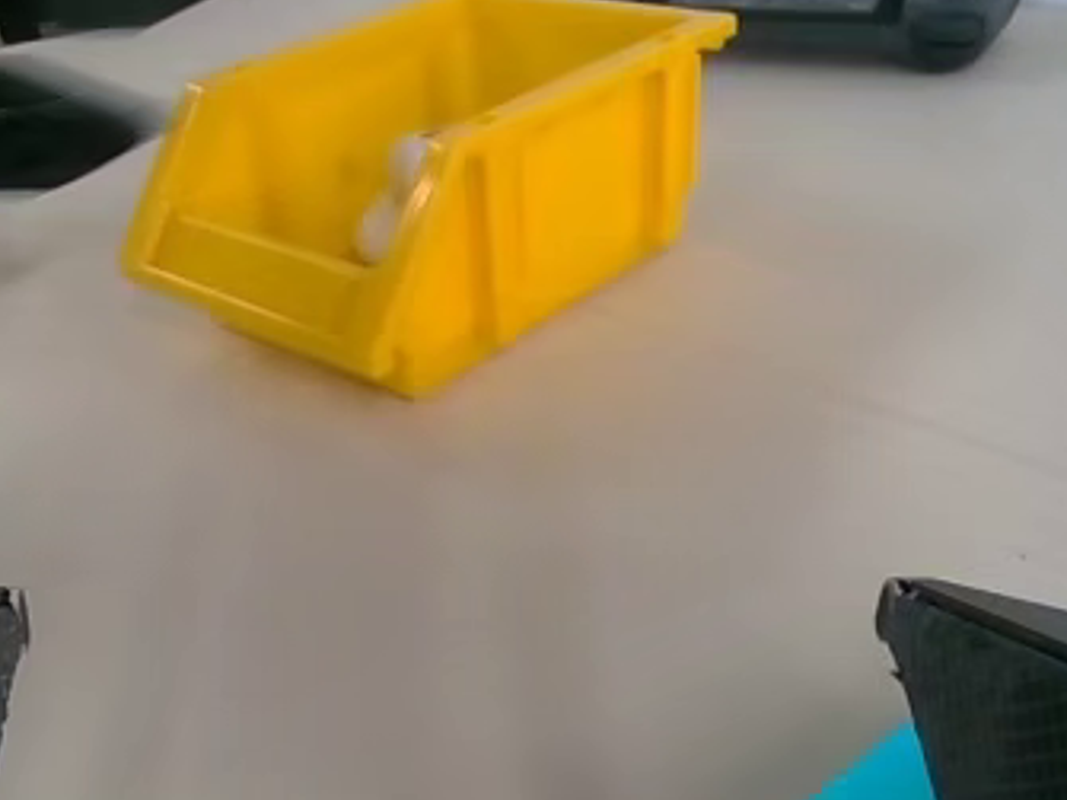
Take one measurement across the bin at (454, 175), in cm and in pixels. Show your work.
Physical size: about 17.4 cm
Edge pixels: (183, 105), (676, 233)
Size in the image = sqrt((676 - 183)^2 + (233 - 105)^2) = 509 px
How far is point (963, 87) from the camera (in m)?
0.576
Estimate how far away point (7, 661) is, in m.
0.100
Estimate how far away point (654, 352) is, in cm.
40.4
